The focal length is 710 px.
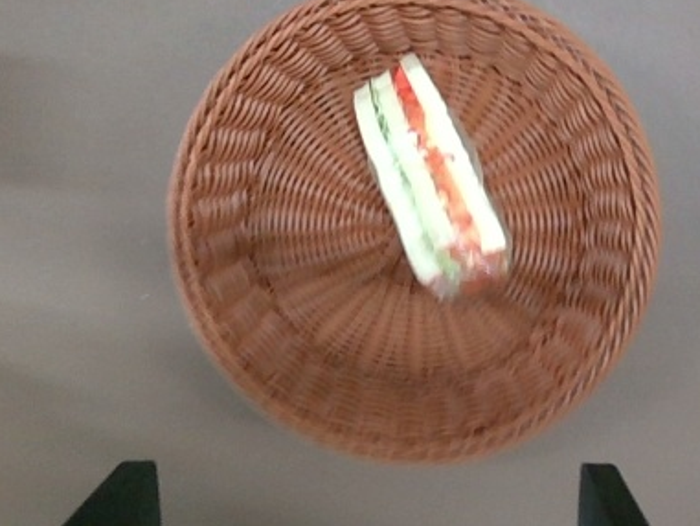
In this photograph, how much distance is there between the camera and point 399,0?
1.304 feet

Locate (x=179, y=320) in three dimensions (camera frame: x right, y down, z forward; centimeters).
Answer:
(-11.7, 4.0, 51.0)

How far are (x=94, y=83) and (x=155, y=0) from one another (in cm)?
6.8

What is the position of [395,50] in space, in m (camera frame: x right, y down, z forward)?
(0.029, -0.133, 0.443)

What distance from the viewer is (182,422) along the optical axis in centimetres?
52.4

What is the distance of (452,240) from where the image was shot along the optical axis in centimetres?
34.8

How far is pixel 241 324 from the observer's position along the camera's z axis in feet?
1.535

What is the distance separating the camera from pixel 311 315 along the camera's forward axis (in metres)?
0.485

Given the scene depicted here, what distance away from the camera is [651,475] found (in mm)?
491

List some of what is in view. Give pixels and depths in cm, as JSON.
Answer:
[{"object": "sandwich", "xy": [429, 177], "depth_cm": 36.9}, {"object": "basket", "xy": [256, 254], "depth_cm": 48.3}]

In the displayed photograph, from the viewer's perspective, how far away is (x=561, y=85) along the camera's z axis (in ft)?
1.351

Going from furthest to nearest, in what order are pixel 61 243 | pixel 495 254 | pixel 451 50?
pixel 61 243 > pixel 451 50 > pixel 495 254

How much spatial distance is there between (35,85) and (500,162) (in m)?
0.310

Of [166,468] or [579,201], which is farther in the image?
[166,468]

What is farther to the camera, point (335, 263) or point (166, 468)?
point (166, 468)

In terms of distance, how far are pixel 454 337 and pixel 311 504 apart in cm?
16.5

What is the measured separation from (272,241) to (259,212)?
0.021 m

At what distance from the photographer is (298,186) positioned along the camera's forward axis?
0.469m
